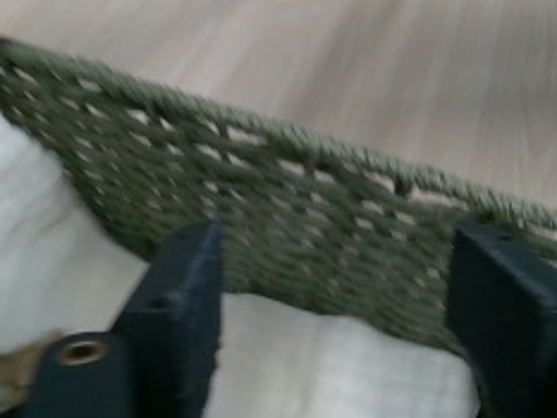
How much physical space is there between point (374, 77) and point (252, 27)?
0.294ft

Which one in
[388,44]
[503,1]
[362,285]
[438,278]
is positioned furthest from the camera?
[503,1]

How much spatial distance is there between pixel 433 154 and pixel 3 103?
0.222m

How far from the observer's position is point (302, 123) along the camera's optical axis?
31.1 cm

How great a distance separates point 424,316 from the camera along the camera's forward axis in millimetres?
197

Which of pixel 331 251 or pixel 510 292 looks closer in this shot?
pixel 510 292

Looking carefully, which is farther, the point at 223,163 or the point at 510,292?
the point at 223,163

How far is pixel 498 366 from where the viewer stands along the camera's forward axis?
81mm

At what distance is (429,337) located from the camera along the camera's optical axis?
0.682ft

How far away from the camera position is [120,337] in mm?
69

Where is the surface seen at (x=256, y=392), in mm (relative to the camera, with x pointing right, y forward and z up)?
(-9, 211, -76)

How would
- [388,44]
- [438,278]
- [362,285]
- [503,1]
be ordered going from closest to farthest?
1. [438,278]
2. [362,285]
3. [388,44]
4. [503,1]

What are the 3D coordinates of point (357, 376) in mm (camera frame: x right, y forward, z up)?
(32, 209, -68)

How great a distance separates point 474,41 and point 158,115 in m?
0.275

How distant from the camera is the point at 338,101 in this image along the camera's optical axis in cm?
32.2

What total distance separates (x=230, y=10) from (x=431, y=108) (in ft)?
0.501

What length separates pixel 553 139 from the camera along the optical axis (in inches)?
12.36

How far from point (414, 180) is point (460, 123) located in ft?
0.641

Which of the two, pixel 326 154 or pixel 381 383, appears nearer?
pixel 326 154

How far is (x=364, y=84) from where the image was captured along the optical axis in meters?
0.330

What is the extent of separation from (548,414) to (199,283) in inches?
2.16

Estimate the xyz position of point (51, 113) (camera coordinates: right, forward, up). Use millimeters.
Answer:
(-78, 181, 33)

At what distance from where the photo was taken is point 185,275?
80 mm
